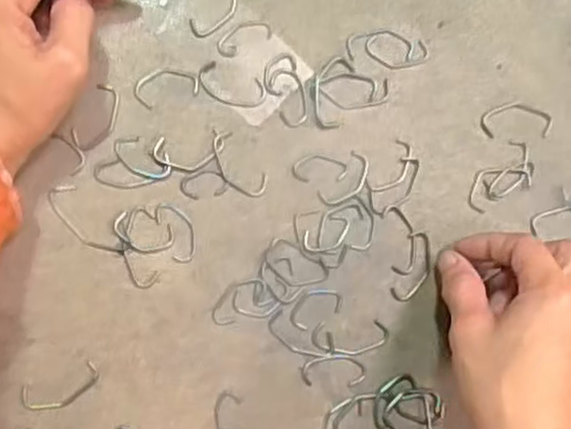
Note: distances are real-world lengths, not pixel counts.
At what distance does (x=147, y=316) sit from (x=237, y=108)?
0.121 metres

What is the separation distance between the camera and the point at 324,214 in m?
0.389

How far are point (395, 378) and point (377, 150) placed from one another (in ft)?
0.414

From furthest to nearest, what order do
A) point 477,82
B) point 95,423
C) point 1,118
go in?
point 477,82 > point 95,423 > point 1,118

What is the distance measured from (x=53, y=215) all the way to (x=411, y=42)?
21.9 centimetres

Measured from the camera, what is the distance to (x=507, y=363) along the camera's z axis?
314 millimetres

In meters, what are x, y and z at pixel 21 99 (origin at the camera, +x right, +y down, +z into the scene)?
(-0.119, -0.052, 0.314)

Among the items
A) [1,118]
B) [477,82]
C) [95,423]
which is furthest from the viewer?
[477,82]

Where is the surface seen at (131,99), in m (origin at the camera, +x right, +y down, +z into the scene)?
(-0.082, -0.061, 0.374)

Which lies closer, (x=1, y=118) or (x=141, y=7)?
(x=1, y=118)

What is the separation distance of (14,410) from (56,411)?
0.021m

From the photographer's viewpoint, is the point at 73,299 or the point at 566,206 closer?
the point at 73,299

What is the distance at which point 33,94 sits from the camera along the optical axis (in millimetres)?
315

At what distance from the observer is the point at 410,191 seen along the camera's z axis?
1.308 ft

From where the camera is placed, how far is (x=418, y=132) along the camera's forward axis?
400 millimetres

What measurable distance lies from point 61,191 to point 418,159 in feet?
0.641

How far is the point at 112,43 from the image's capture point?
372mm

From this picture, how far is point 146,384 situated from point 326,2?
0.229 metres

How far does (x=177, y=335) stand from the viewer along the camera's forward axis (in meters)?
0.375

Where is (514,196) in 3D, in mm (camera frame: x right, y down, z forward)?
(131, -11, 408)

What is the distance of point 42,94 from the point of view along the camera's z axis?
31.6cm

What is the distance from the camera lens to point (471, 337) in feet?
1.085

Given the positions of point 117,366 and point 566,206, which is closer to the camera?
point 117,366
